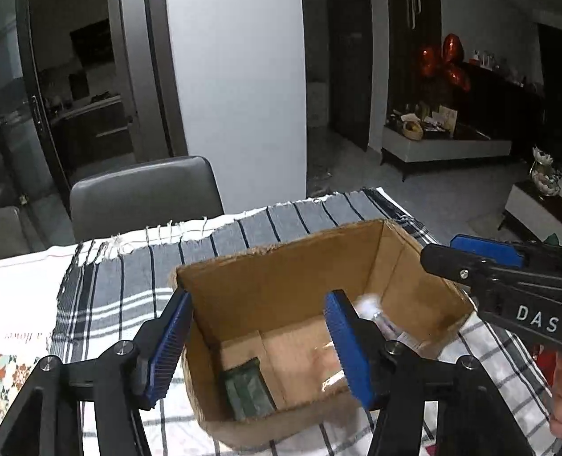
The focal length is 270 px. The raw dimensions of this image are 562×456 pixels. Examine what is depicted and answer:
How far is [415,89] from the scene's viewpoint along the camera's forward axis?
6.801 ft

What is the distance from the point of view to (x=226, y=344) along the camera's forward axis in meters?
0.32

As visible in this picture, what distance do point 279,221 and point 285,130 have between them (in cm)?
88.1

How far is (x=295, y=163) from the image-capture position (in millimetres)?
1422

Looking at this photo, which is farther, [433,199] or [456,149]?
[456,149]

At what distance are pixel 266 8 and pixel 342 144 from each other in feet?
6.94

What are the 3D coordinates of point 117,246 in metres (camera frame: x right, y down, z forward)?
(-0.332, 0.039, 0.486)

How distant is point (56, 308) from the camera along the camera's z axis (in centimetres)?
34.8

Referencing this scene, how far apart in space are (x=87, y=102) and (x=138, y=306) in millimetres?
3512

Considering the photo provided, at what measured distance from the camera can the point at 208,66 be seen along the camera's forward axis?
100.1cm

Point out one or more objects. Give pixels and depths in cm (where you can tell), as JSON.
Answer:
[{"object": "plaid cloth", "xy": [120, 292], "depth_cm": 39.3}, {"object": "open cardboard box", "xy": [284, 279], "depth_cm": 28.6}, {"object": "dark green packet", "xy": [249, 390], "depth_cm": 26.6}, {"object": "blurred clear-wrapped snack", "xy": [378, 319]}]

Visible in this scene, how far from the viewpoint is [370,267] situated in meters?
0.33

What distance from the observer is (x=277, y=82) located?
1.13 metres

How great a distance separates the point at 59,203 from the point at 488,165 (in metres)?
4.13

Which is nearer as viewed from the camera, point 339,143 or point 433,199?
point 433,199

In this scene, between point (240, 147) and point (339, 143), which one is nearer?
point (240, 147)

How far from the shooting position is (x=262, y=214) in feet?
1.85

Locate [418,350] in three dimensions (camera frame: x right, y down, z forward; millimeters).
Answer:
(100, 87, 164)
